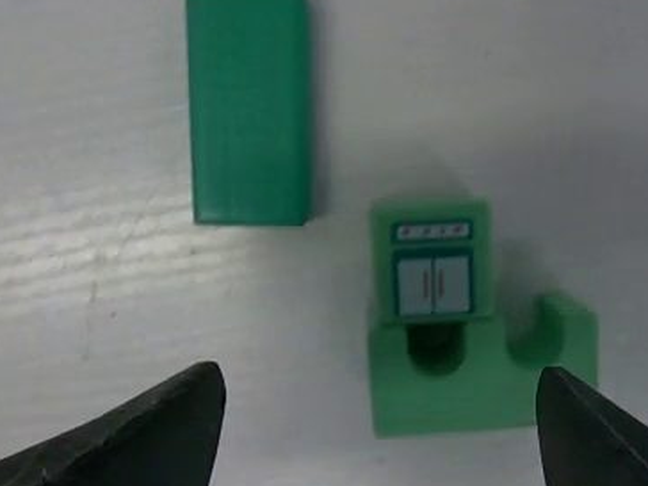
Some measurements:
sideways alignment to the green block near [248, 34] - Left 0.034 m
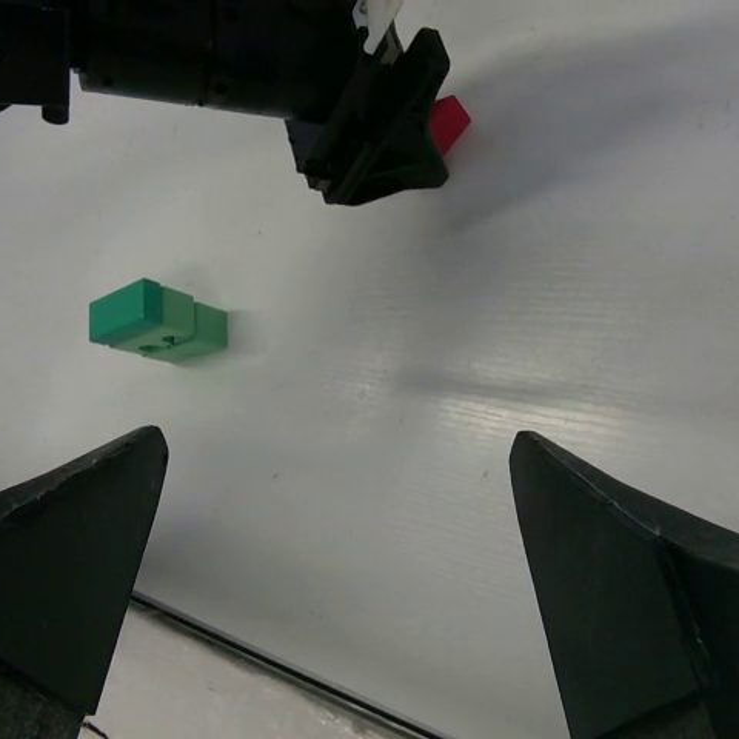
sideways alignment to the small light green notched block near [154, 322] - Left 0.129 m
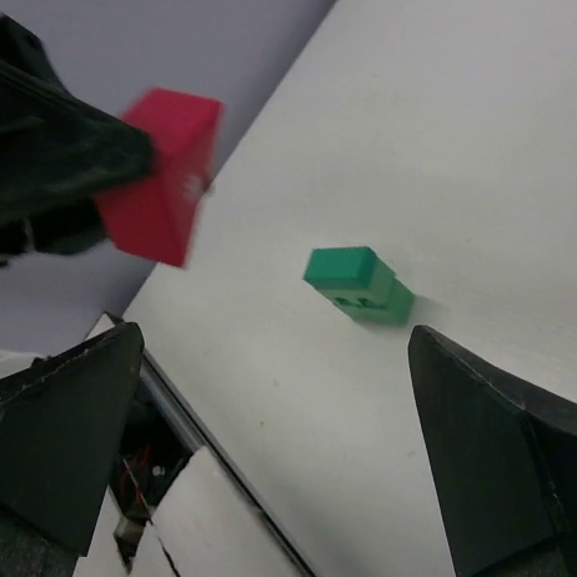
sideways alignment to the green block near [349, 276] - Right 0.048 m
